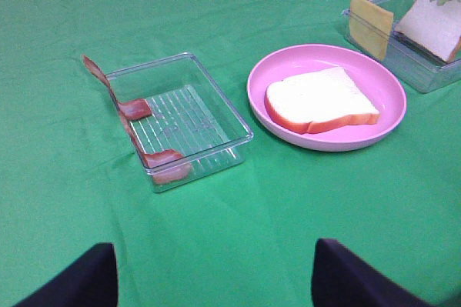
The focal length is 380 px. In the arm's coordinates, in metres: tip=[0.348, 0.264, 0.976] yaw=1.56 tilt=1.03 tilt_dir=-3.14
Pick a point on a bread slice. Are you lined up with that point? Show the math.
Bread slice: pixel (319, 101)
Spot straight below the gripper: below the picture
Offset right in the picture ≈ 0.141 m
Offset up in the picture ≈ 0.334 m
Picture right, in the arm's axes = (cos(yaw), sin(yaw)) = (cos(1.56), sin(1.56)) = (0.011, 1.000)
Picture up, in the arm's axes = (-sin(yaw), cos(yaw)) = (-1.000, 0.011)
Move = offset right × picture right + offset up × picture up = 0.141 × (0.011, 1.000) + 0.334 × (-1.000, 0.011) = (-0.332, 0.145) m
Goal = tip + move = (0.348, 0.264) + (-0.332, 0.145) = (0.016, 0.409) m
Distance to move = √((-0.332)² + 0.145²) = 0.362 m
Lined up (within 0.02 m)? 0.362 ≥ 0.02, so no
